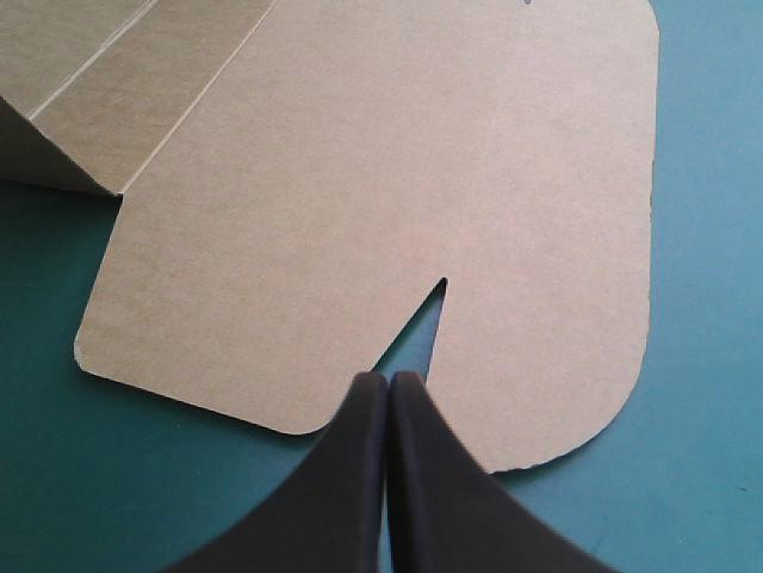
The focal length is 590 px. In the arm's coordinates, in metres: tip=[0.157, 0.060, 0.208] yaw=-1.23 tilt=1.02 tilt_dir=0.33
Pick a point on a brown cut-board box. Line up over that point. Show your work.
Brown cut-board box: pixel (316, 158)
Where the gripper would land: (372, 552)
Gap right in the picture ≈ -0.038 m
Gap up in the picture ≈ 0.213 m
Picture right, in the arm's axes = (cos(yaw), sin(yaw)) = (cos(-1.23), sin(-1.23)) = (0.334, -0.942)
Picture up, in the arm's axes = (-sin(yaw), cos(yaw)) = (0.942, 0.334)
Move = gap right · picture right + gap up · picture up = -0.038 · (0.334, -0.942) + 0.213 · (0.942, 0.334) = (0.188, 0.107) m
Target = tip + move = (0.157, 0.060) + (0.188, 0.107) = (0.345, 0.167) m
Length of the move = √(0.188² + 0.107²) = 0.216 m
Lined up before the move (within 0.02 m)? 0.216 ≥ 0.02, so no
